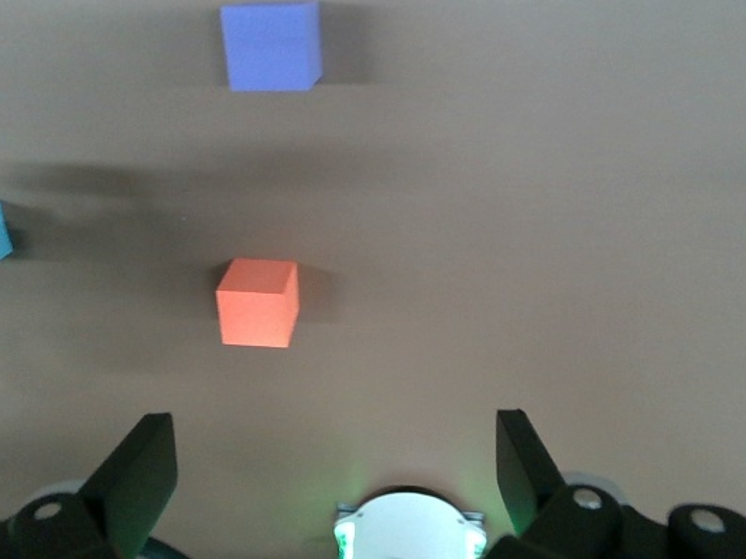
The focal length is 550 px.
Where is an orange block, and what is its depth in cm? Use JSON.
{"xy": [257, 294], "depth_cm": 49.0}
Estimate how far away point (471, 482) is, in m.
0.65
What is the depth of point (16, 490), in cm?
72.8
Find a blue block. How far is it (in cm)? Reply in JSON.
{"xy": [273, 40], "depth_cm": 38.9}
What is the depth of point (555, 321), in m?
0.54
